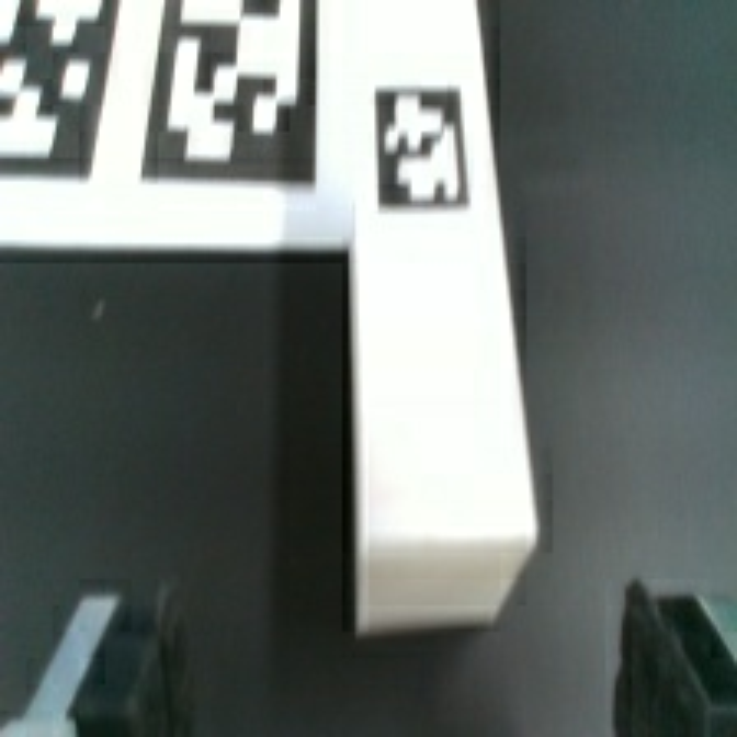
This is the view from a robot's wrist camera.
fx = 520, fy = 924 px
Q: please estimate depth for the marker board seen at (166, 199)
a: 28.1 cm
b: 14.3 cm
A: b
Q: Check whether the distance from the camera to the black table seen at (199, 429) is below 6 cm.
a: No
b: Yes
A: a
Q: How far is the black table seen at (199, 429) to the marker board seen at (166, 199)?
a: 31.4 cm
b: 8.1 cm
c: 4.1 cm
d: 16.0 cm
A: c
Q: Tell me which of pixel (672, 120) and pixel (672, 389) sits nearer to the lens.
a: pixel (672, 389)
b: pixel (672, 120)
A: a
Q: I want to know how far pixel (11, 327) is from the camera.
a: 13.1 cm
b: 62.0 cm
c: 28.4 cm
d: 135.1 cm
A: a
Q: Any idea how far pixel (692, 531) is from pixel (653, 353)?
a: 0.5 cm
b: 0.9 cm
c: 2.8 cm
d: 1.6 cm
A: c
